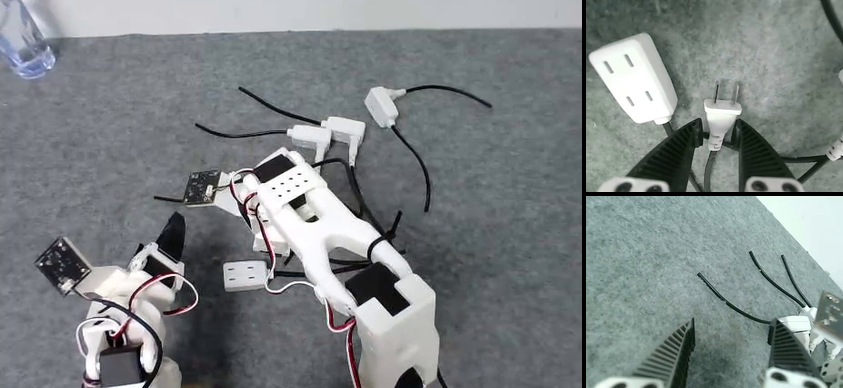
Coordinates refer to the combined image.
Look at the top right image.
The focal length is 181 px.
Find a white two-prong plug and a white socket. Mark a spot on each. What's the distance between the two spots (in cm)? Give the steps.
White two-prong plug: pixel (722, 112), depth ≈ 11.6 cm
White socket: pixel (634, 78), depth ≈ 9.8 cm
Difference in the image plane ≈ 5.2 cm
Depth difference = 11.6 − 9.8 = 1.8 cm
Distance = √(difference in the image plane² + depth difference²) = √(5.2² + 1.8²) = 5.5 cm
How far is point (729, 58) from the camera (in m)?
0.112
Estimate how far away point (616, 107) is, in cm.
13.1
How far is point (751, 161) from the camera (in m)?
0.089
